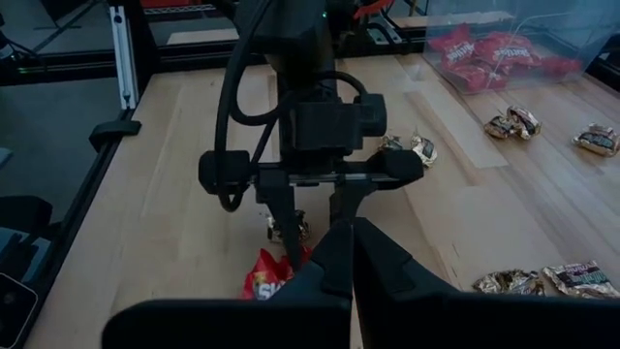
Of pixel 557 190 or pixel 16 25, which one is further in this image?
pixel 16 25

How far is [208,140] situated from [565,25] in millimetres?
497

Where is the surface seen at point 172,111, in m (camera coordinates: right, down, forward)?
(-0.202, -0.093, 0.455)

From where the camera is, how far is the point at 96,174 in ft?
1.19

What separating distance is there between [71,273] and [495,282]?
14.23 inches

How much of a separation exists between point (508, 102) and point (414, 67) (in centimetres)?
15.9

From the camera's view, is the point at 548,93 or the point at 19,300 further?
the point at 548,93

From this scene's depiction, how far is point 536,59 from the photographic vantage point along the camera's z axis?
1.476 ft

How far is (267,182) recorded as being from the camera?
0.24 meters

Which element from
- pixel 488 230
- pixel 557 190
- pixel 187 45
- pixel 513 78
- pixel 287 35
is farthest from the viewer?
pixel 187 45

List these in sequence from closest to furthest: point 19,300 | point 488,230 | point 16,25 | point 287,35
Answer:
point 287,35, point 19,300, point 488,230, point 16,25

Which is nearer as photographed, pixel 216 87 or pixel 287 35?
pixel 287 35

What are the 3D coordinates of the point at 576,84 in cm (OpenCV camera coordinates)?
(41.7, -14.2, 49.0)

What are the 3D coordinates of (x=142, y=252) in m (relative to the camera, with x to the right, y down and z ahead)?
(-0.157, 0.072, 0.289)

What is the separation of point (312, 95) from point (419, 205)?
16.2cm

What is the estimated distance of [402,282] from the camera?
6.2 centimetres

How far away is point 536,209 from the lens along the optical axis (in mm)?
316

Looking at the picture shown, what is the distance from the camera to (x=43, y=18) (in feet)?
9.65

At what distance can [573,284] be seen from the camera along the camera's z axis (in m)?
0.25

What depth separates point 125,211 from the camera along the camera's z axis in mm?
323

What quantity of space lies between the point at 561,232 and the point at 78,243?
18.10 inches

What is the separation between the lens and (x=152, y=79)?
20.54 inches

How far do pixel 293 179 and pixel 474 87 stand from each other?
0.36m
